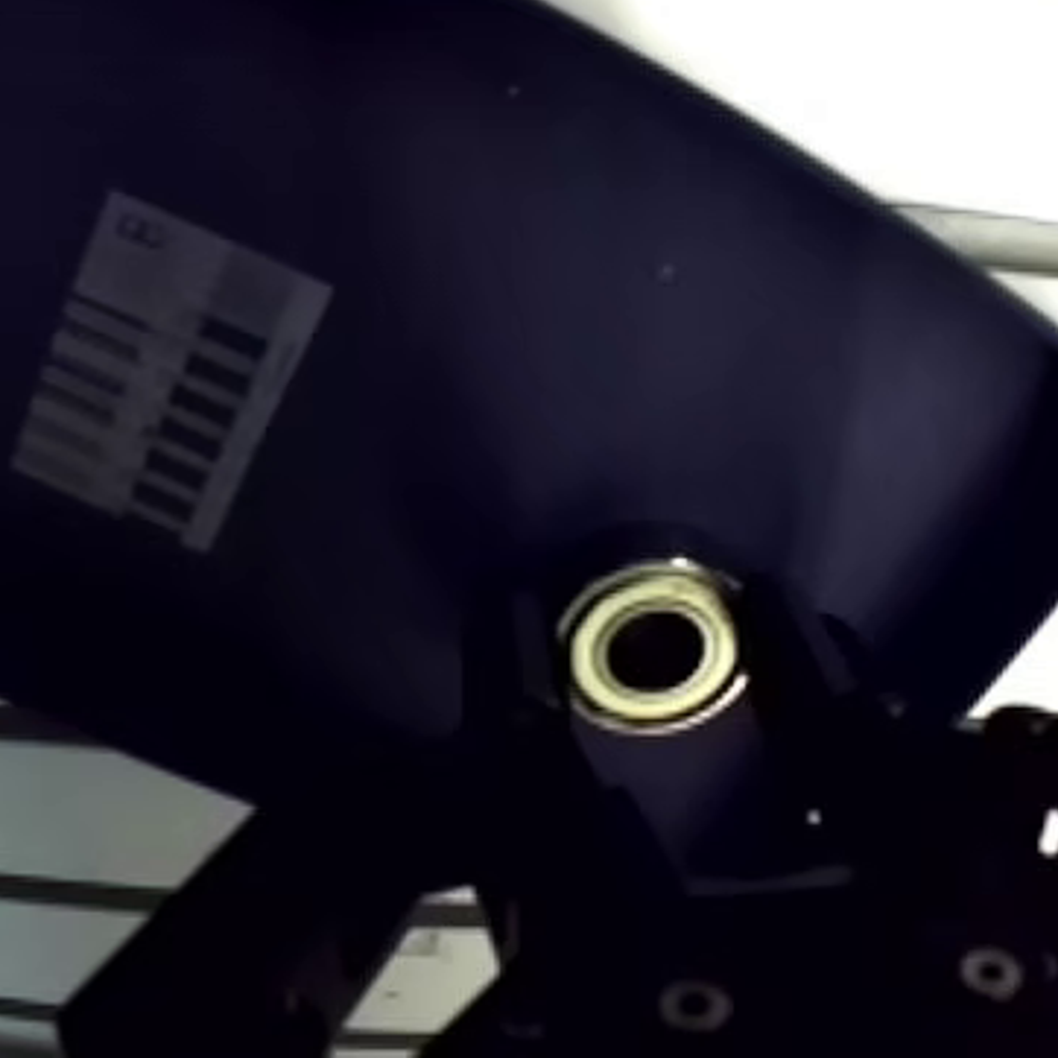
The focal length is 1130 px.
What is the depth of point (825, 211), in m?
0.154
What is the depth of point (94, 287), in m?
0.157
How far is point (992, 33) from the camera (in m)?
0.143
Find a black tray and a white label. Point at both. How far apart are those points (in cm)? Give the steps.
Black tray: at (393, 279), depth ≈ 15.8 cm
White label: at (168, 369), depth ≈ 16.4 cm
Offset in the image plane ≈ 3.6 cm
Depth offset = 16.4 - 15.8 = 0.6 cm
Distance = √(offset in the image plane² + depth offset²) = √(3.6² + 0.6²) = 3.6 cm
